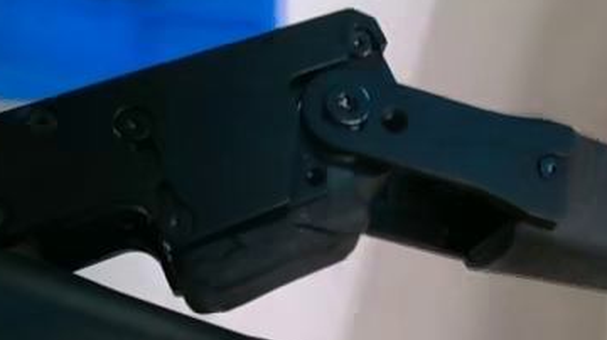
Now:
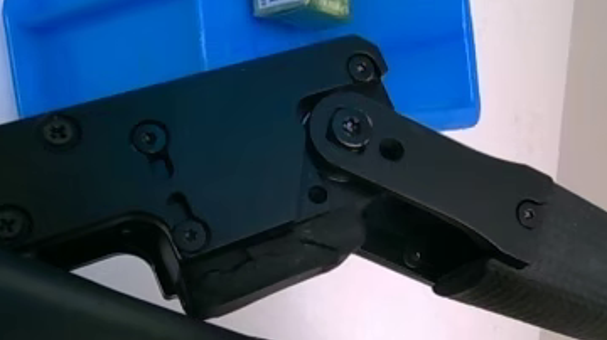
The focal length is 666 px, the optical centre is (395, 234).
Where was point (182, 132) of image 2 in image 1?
on the gripper
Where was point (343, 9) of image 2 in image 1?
out of view
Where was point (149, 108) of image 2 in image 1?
on the gripper
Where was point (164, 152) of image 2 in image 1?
on the gripper
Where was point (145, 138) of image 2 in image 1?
on the gripper
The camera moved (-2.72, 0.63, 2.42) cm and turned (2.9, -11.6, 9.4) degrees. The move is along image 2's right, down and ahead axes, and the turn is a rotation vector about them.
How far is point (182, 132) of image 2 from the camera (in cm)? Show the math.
Match in image 1: it moves with the camera, so can't triangulate
Depth ≈ 7.1 cm
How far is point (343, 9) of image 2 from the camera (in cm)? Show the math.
Match in image 1: out of view, so can't triangulate
Depth ≈ 18.2 cm
